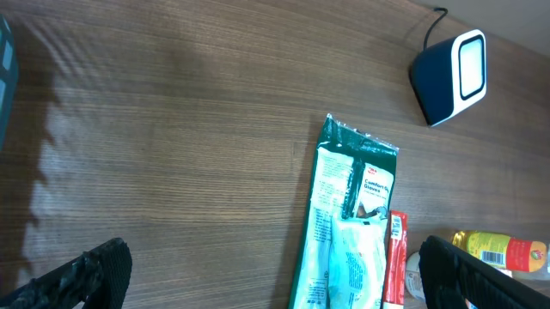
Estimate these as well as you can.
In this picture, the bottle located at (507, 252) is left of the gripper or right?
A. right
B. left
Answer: A.
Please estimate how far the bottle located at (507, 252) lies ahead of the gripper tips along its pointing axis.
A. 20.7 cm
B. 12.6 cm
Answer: A.
